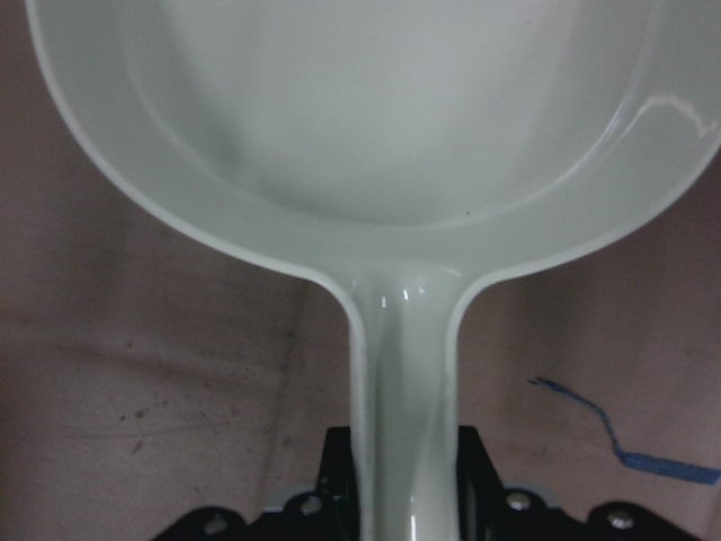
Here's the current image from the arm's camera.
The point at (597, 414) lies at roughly 11.6 inches from the camera.
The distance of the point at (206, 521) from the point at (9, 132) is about 10.6 inches.
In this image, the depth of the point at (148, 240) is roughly 11.3 inches.
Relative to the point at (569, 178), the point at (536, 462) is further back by 4.3 inches.
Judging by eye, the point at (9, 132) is 11.1 inches from the camera.
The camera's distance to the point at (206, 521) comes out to 4.1 inches.
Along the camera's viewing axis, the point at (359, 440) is 5.5 inches out.
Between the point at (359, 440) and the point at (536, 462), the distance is 7.8 inches.
